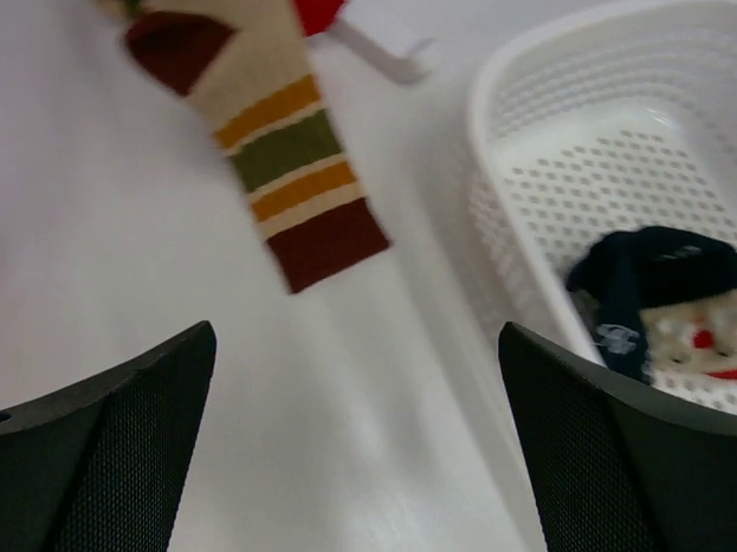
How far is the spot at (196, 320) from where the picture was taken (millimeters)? approx. 278 mm
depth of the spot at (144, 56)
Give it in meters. approx. 0.200 m
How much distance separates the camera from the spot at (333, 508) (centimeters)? approx. 25.1 cm
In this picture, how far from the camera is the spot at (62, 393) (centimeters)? approx. 8.9 cm
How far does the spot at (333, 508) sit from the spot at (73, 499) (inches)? approx. 7.8 in
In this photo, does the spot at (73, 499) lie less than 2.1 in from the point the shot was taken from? no
